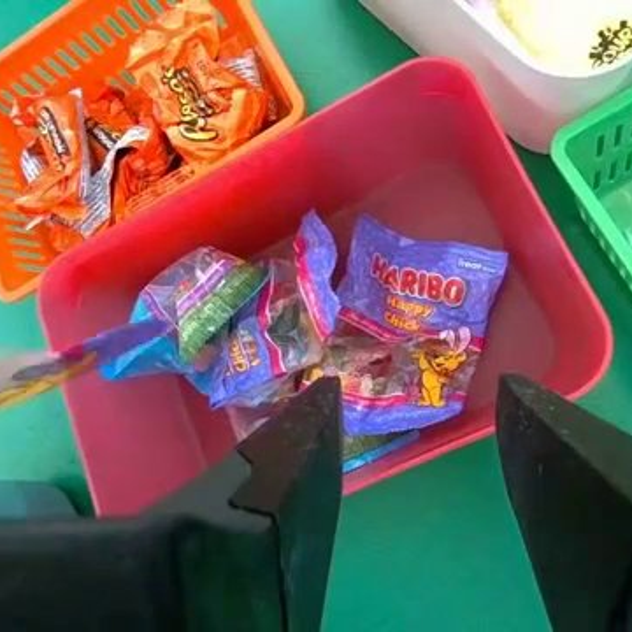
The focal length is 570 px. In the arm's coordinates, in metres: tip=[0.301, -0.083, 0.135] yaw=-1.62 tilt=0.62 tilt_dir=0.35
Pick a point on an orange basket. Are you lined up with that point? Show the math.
Orange basket: at (69, 55)
Where the gripper would land, going straight down: (465, 422)
Error right in the image ≈ -0.178 m
Error up in the image ≈ 0.168 m
Image right, in the arm's axes = (cos(yaw), sin(yaw)) = (cos(-1.62), sin(-1.62)) = (-0.049, -0.999)
Image up, in the arm's axes = (-sin(yaw), cos(yaw)) = (0.999, -0.049)
Move = error right · image right + error up · image up = -0.178 · (-0.049, -0.999) + 0.168 · (0.999, -0.049) = (0.177, 0.170) m
Goal = tip + move = (0.301, -0.083) + (0.177, 0.170) = (0.478, 0.087) m
Distance to move = √(0.177² + 0.170²) = 0.245 m
Lined up (within 0.02 m)? 0.245 ≥ 0.02, so no
